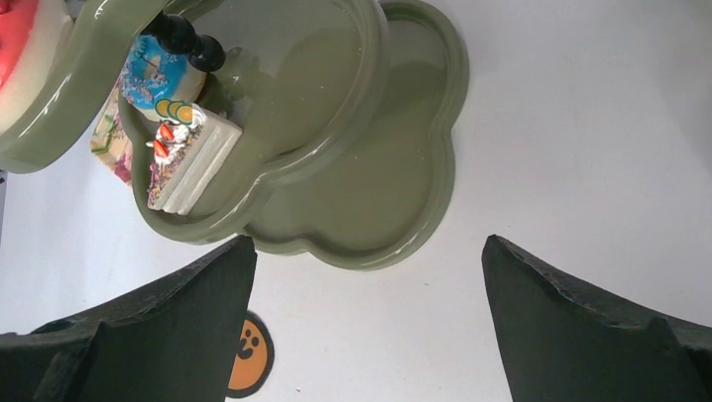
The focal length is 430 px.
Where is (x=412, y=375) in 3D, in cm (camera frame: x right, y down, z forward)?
(4.4, 13.7, 33.4)

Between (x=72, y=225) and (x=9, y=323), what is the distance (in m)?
0.191

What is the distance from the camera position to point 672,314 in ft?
0.841

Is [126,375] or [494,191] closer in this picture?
[126,375]

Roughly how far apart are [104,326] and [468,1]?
0.379 m

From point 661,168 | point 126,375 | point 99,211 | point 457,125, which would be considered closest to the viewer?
point 126,375

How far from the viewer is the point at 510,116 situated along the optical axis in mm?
330

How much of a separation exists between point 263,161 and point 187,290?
6.94 inches

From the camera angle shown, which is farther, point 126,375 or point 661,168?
point 661,168

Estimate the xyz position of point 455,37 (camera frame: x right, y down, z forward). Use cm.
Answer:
(8.5, -13.9, 35.5)

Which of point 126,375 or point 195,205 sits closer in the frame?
point 126,375

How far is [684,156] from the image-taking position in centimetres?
26.7

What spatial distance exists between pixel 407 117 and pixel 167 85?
0.190 meters

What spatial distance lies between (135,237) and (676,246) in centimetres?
55.6

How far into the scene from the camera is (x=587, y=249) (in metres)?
0.286

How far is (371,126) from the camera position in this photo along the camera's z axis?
0.389m

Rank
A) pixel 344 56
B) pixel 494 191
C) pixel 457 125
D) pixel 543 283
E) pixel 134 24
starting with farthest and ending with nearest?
pixel 457 125, pixel 494 191, pixel 344 56, pixel 134 24, pixel 543 283

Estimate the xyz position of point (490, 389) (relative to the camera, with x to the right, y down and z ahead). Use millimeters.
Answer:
(97, 136, 303)

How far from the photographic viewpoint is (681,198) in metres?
0.264

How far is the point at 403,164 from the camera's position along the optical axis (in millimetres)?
364

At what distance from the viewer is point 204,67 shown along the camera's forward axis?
0.925 feet

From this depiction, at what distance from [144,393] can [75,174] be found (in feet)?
2.233

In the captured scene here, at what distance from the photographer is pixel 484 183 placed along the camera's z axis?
33.1 cm
